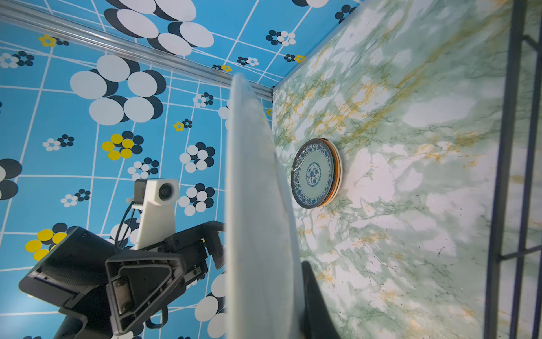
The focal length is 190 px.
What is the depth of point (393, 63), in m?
0.323
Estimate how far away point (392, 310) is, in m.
0.282
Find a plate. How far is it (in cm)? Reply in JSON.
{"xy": [313, 166], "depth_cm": 42.9}
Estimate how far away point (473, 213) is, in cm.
22.0
